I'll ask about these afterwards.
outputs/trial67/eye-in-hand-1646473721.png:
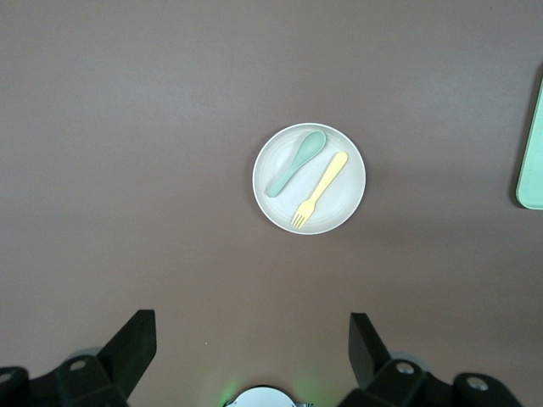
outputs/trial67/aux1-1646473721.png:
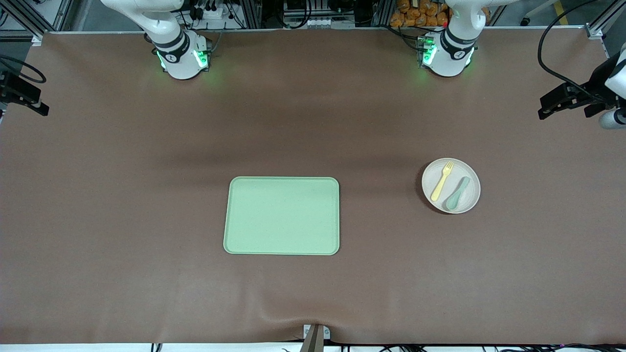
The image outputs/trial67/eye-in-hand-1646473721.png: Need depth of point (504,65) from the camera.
Roughly 55 centimetres.
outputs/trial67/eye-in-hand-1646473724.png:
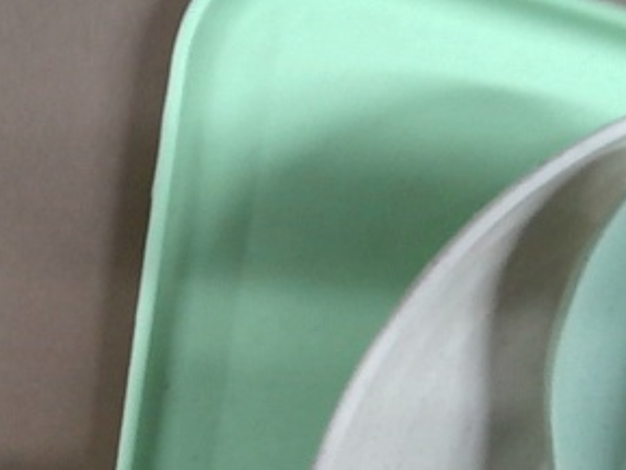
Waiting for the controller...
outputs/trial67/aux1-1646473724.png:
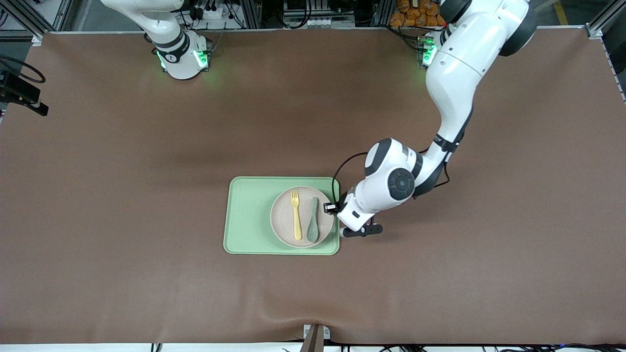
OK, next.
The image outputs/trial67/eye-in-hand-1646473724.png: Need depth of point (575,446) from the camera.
Roughly 16 centimetres.
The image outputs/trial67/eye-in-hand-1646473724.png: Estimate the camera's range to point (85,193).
Roughly 18 centimetres.
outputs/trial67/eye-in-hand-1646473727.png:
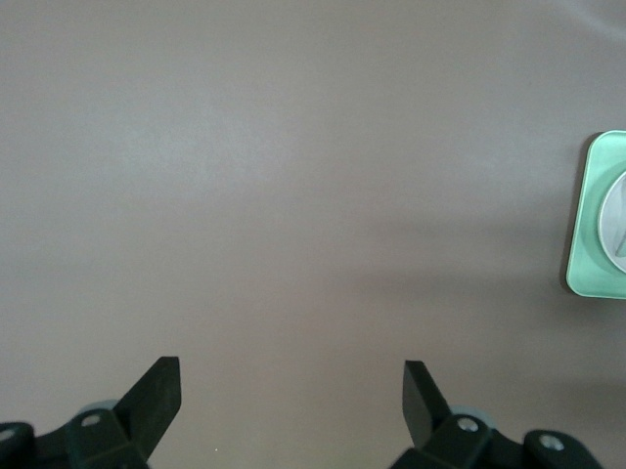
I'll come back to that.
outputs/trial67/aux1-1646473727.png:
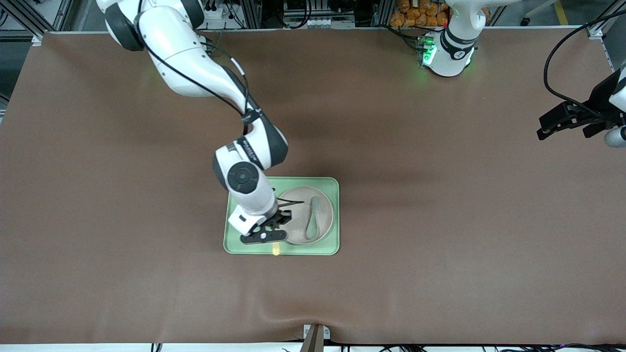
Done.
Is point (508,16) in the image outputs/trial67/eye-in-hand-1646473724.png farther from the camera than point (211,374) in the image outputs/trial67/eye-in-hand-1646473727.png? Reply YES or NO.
NO.
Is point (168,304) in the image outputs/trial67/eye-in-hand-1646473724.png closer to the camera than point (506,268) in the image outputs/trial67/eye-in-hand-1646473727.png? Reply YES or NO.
YES.
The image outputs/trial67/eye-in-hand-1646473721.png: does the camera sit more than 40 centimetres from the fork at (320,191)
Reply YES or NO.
YES.
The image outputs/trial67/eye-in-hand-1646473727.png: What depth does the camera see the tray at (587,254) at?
Roughly 61 centimetres.
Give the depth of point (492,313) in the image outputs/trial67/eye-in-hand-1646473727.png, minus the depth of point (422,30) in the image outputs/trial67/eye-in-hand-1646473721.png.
9 centimetres.
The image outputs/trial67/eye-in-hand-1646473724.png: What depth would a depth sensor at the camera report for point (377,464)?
Roughly 16 centimetres.
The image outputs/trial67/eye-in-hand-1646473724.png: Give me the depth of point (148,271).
Roughly 18 centimetres.
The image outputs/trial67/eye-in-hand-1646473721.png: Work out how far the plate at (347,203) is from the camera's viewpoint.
Roughly 60 centimetres.
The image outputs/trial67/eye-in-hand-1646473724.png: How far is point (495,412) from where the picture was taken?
Roughly 16 centimetres.
